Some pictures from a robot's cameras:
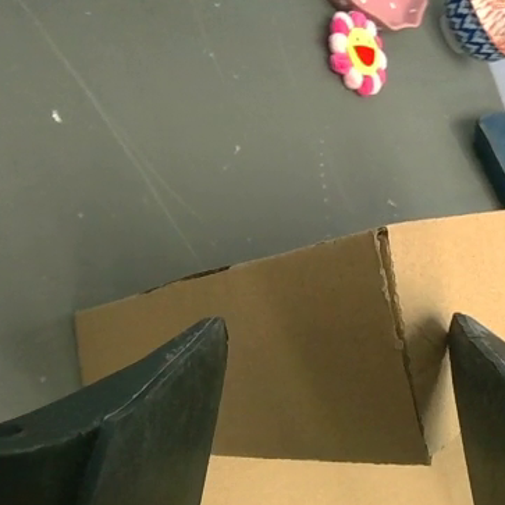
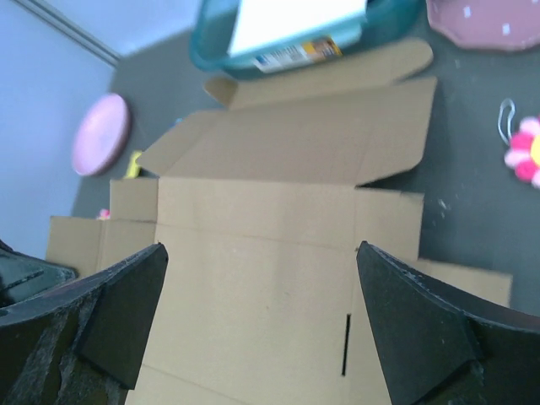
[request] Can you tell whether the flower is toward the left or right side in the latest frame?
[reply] right
